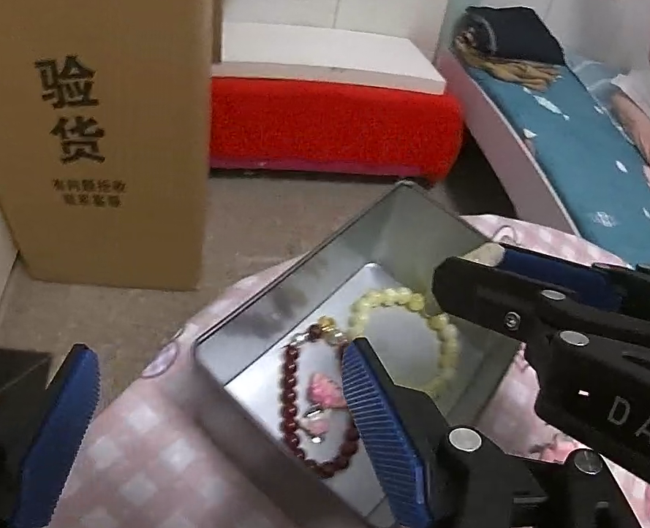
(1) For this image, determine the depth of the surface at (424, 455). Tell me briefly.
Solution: Looks like 7.9 centimetres.
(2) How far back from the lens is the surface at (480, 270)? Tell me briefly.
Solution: About 13.7 centimetres from the camera.
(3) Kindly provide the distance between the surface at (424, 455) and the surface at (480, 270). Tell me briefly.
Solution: It comes to 7.3 centimetres.
